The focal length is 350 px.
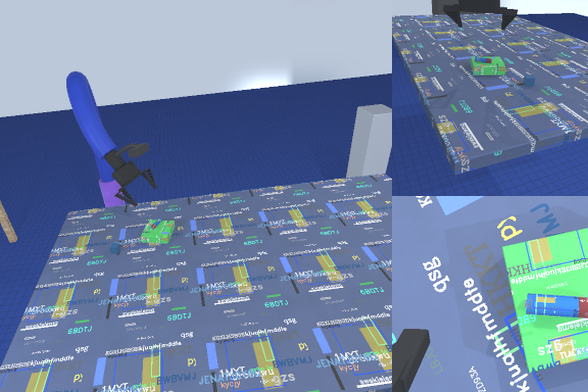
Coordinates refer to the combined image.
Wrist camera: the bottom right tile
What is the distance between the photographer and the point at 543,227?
284mm

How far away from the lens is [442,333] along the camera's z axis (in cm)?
28.3

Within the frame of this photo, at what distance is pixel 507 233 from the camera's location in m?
0.287

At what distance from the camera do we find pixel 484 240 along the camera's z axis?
28.9 cm

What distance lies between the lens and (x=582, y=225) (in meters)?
0.280

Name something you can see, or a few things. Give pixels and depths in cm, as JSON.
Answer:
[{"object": "battery", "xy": [563, 306], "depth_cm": 23.4}, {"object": "box", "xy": [579, 275], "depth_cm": 24.9}]

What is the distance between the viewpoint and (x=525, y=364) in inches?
10.71

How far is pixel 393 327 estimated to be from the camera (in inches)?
11.37

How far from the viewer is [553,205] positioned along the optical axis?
28.6 cm
